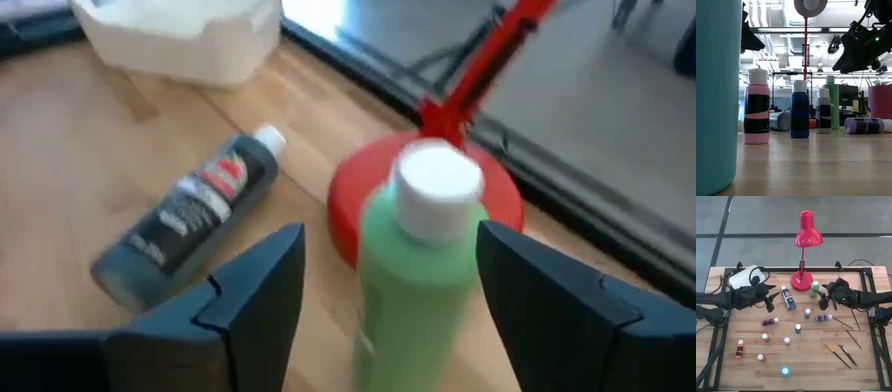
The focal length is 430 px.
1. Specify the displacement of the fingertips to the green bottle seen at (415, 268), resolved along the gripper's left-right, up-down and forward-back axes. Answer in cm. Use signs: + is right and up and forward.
+0.8, -2.5, +2.7
